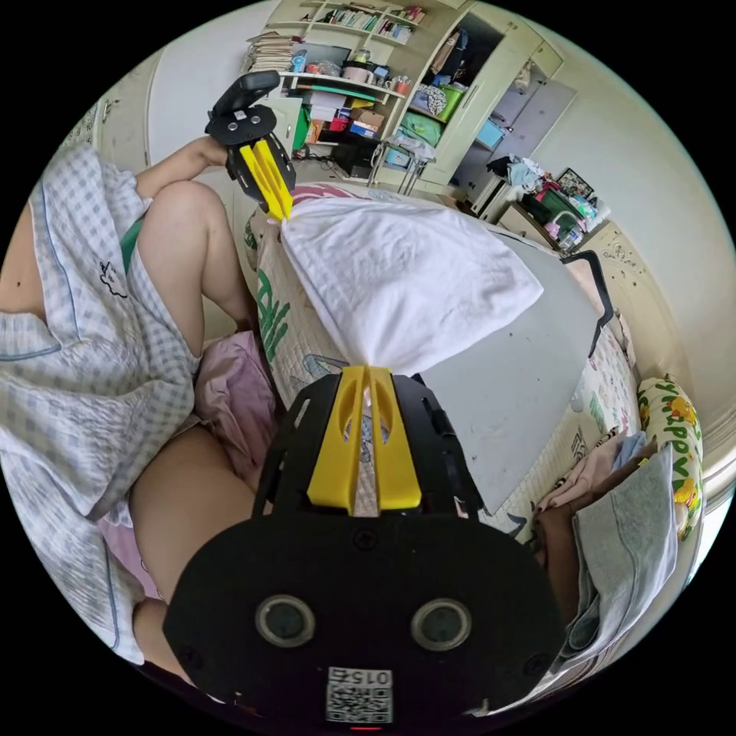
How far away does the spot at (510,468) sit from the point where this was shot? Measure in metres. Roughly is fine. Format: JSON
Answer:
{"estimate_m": 0.20}
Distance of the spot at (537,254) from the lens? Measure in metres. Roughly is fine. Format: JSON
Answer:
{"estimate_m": 0.72}
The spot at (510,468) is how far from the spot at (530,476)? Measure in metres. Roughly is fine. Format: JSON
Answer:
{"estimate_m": 0.06}
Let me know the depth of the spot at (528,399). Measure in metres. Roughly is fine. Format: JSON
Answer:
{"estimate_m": 0.25}
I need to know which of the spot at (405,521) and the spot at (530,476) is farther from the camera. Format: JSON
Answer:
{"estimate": "spot at (530,476)"}
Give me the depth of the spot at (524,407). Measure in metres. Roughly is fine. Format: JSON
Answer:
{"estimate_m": 0.24}
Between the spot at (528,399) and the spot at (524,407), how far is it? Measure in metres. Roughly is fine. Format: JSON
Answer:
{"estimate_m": 0.02}
